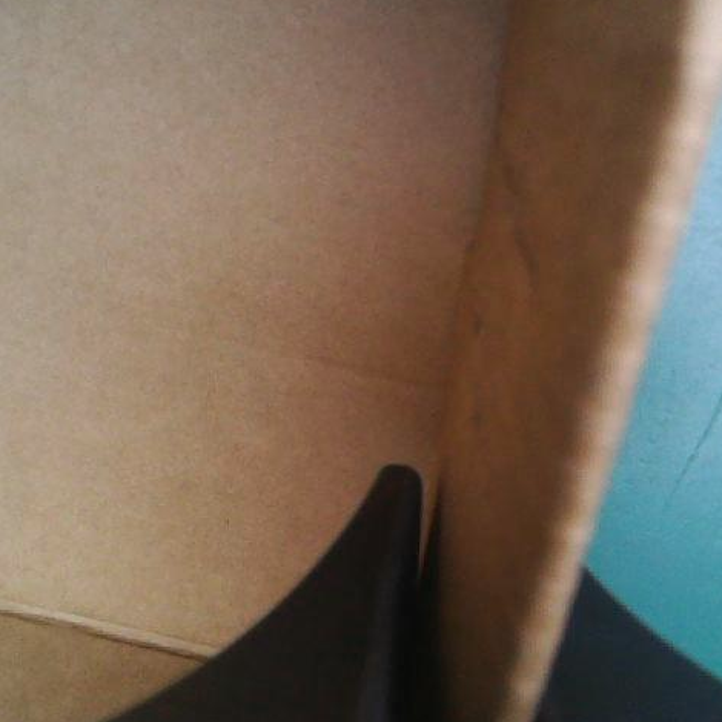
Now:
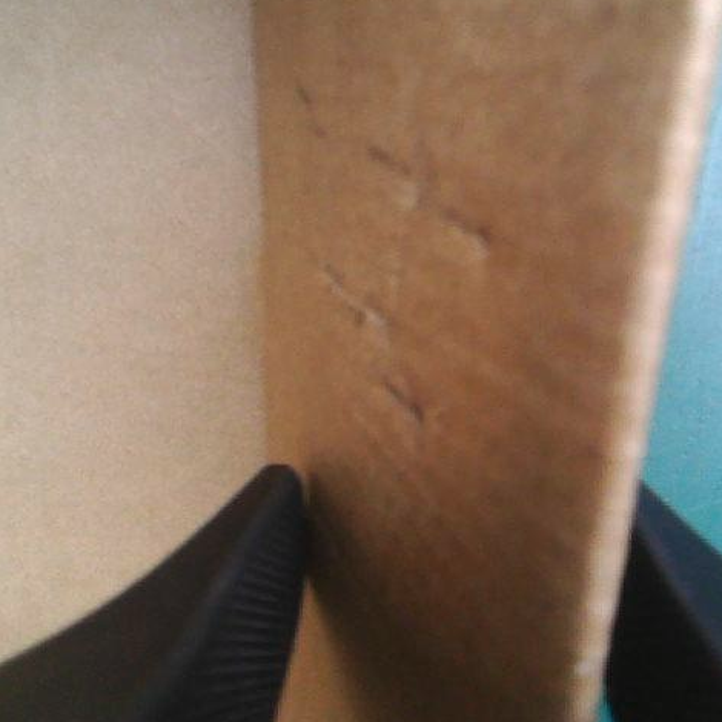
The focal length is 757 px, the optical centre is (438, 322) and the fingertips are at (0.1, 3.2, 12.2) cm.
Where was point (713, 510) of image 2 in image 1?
[674, 502]
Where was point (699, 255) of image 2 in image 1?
[686, 250]
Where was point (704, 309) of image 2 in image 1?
[685, 302]
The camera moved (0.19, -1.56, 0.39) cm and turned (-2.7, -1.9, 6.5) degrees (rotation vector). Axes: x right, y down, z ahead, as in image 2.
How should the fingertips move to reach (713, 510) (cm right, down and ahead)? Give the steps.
Match in image 1: (674, 502)
Lens distortion: small
Without the rotation = (674, 502) rotated by (2.7, 1.9, -6.5) degrees = (716, 437)
Parallax in y = 437 - 510 = -73 px
Pixels from centre = 437 - 322 = 115 px
Depth = (focal length * move down - pixels from centre * move ahead) / parallax = (757 * (-1.56) - 115 * 0.39) / (-73) = (-1180.92 - 44.85) / (-73) = -1225.77 / (-73) = 16.8 cm
Right of the camera = (x - centre x) * depth / focal length = (713 - 438) * 16.8 / 757 = 6.1 cm
Down from the camera = (y - centre y) * depth / focal length = (510 - 322) * 16.8 / 757 = 4.2 cm
From the fingertips = (right, down, depth) - fingertips = (6.1, 4.2, 16.8) - (0.1, 3.2, 12.2) = (6.0, 1.0, 4.6) cm
Is that point where the fingertips would close? no
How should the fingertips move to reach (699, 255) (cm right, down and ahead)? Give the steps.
Match in image 1: (686, 250)
Lens distortion: small
Without the rotation = (686, 250) rotated by (2.7, 1.9, -6.5) degrees = (704, 183)
Parallax in y = 183 - 255 = -72 px
Pixels from centre = 183 - 322 = -139 px
Depth = (focal length * move down - pixels from centre * move ahead) / parallax = (757 * (-1.56) - (-139) * 0.39) / (-72) = (-1180.92 - (-54.21)) / (-72) = -1126.71 / (-72) = 15.6 cm
Right of the camera = (x - centre x) * depth / focal length = (699 - 438) * 15.6 / 757 = 5.4 cm
Down from the camera = (y - centre y) * depth / focal length = (255 - 322) * 15.6 / 757 = -1.4 cm
From the fingertips = (right, down, depth) - fingertips = (5.4, -1.4, 15.6) - (0.1, 3.2, 12.2) = (5.3, -4.6, 3.4) cm
Is that point where the fingertips would close? no
